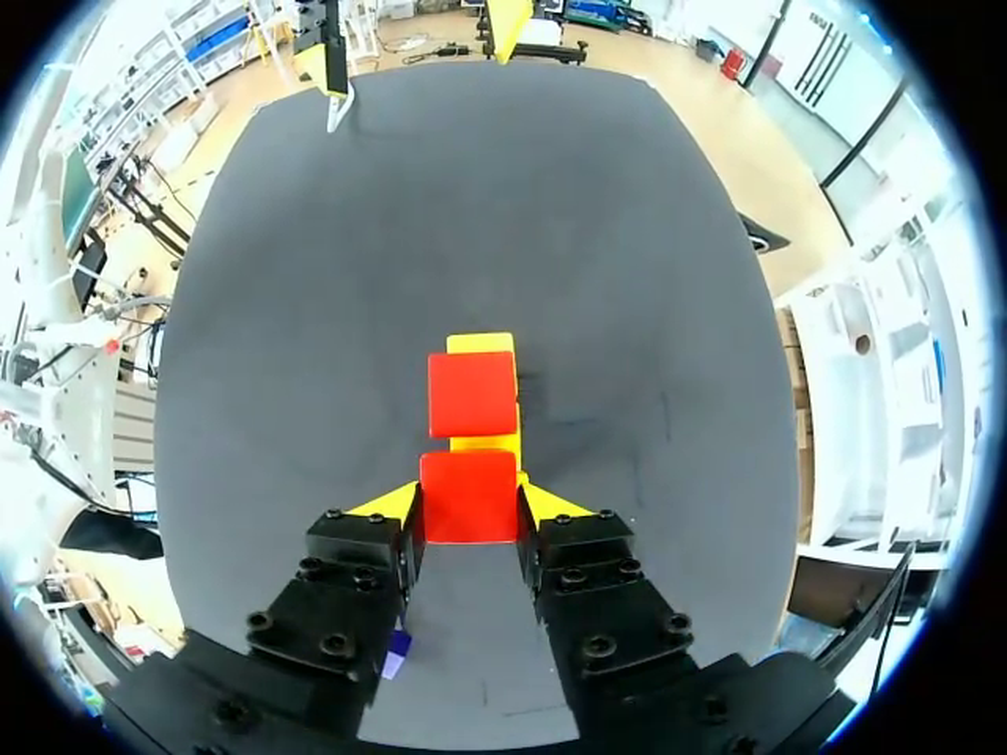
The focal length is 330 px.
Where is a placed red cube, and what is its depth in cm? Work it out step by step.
Pixel: (474, 395)
Opposite edges: (428, 394), (516, 394)
Size in pixels = 516 - 428 = 88 px
Actual size ≈ 3.0 cm
Depth = focal length · actual size / size in pixels = 330 · 3.0 / 88 = 11.2 cm
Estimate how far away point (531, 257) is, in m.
0.262
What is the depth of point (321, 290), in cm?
25.5
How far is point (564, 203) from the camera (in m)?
0.277
